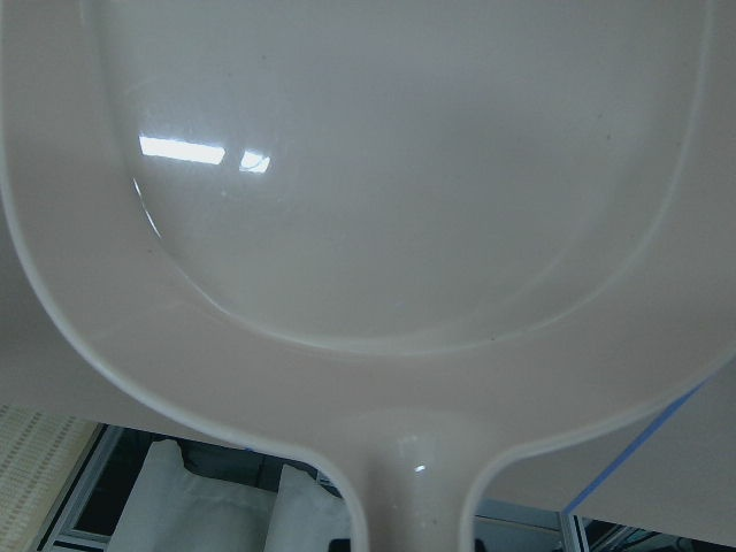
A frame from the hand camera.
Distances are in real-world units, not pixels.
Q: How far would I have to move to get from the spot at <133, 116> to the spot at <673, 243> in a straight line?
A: Around 0.182 metres.
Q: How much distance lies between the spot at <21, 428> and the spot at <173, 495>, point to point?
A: I get 0.341 metres.
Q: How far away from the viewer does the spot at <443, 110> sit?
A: About 0.186 metres from the camera.
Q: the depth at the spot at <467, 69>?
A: It's about 0.183 metres away.
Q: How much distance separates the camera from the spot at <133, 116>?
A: Depth: 0.186 metres.
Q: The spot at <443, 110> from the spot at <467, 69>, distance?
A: Looks like 0.016 metres.
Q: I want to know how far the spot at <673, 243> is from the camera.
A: Estimated at 0.164 metres.
